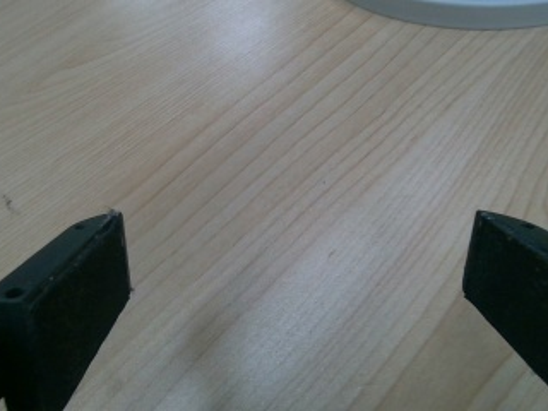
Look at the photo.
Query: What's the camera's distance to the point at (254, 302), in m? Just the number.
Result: 0.12
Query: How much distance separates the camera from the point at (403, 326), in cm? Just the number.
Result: 12
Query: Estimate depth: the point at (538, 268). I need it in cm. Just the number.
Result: 7
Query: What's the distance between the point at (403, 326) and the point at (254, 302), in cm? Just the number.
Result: 5
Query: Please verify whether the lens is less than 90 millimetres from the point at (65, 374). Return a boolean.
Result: True
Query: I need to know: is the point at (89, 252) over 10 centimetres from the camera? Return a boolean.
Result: False
